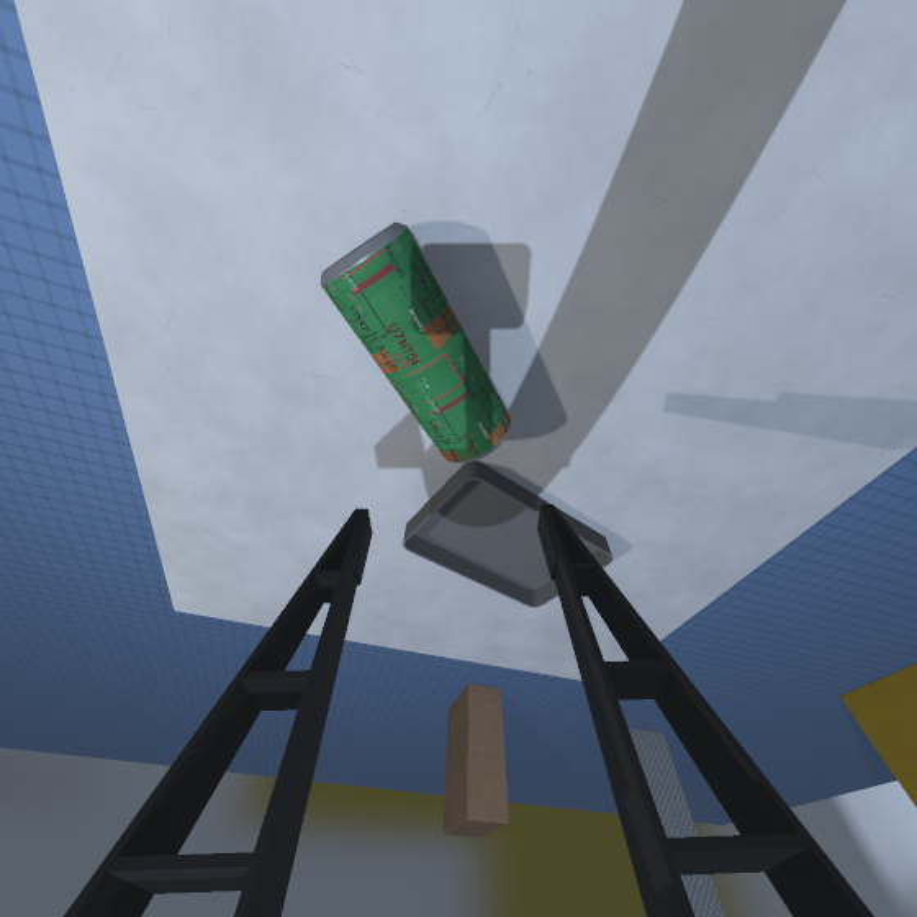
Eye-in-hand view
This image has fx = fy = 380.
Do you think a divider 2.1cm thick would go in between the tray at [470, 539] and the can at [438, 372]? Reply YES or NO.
YES

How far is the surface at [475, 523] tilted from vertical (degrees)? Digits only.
90

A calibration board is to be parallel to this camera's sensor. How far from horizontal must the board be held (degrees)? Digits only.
38

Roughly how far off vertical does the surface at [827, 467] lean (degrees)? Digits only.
90

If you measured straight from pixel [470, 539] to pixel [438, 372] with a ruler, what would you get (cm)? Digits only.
20.3

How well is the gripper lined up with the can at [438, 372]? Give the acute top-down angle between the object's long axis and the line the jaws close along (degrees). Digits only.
62

